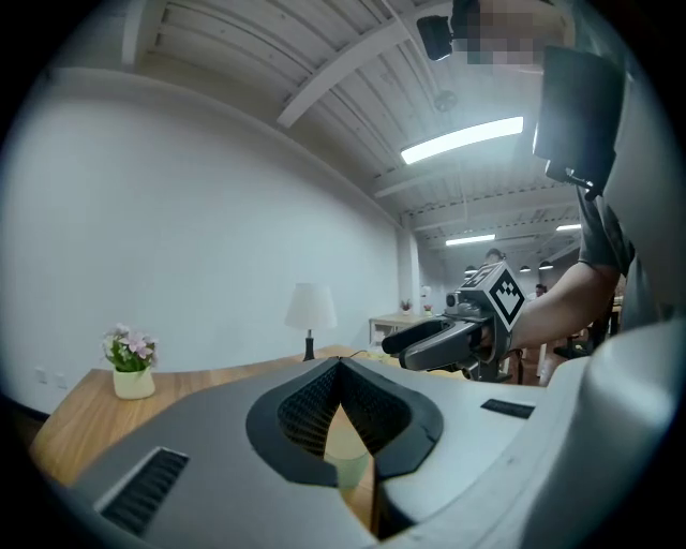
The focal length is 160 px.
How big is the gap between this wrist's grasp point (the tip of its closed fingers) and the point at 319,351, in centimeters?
83.8

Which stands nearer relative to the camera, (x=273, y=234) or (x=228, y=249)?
(x=228, y=249)

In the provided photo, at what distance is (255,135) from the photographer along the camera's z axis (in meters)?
1.109

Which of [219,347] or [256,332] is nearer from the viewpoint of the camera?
[219,347]

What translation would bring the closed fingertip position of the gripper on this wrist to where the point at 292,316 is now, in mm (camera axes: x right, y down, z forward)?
(-196, 120, 476)

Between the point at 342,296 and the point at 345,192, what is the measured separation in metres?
1.343

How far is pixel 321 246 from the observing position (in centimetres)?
166.3

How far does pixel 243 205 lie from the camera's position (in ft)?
3.595

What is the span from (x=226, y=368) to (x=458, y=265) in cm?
601.1

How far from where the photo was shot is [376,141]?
1579mm

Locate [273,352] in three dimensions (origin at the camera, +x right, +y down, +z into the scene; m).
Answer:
(-0.573, 0.686, 1.223)

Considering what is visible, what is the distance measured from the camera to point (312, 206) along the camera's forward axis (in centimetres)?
159.7

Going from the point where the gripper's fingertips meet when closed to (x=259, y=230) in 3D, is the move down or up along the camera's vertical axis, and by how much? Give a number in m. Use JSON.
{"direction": "up", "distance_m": 0.386}

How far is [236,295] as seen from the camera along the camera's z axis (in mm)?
1053

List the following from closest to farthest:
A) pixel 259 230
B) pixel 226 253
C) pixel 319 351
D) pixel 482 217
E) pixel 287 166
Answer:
pixel 319 351
pixel 226 253
pixel 259 230
pixel 287 166
pixel 482 217

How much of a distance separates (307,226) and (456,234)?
4.365m

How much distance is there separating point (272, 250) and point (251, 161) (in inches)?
31.66

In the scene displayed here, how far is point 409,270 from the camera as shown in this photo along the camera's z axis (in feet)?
9.984

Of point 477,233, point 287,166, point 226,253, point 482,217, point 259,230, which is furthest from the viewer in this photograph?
point 477,233

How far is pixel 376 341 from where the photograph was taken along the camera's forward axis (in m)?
2.275

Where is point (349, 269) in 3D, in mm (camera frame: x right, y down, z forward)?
(101, -19, 1980)

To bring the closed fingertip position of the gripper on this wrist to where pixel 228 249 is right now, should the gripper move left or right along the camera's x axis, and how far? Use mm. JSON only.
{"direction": "left", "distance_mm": 824}

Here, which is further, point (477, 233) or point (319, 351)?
point (477, 233)

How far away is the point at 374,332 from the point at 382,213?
6.390 feet

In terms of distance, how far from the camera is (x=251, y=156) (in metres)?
1.107

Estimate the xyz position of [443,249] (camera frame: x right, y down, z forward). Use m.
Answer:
(3.401, -0.737, 4.878)

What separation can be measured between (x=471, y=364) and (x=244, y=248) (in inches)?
52.92
